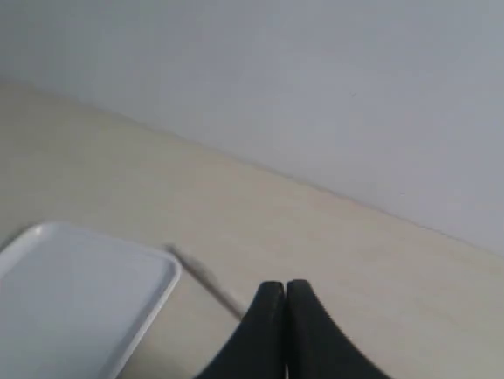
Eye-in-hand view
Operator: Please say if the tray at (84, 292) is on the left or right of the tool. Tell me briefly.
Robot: Left.
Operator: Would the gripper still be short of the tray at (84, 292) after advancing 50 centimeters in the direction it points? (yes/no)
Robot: no
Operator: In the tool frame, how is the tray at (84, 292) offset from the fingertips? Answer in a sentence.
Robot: Move 20.8 centimeters to the left, 19.0 centimeters down and 30.5 centimeters forward.
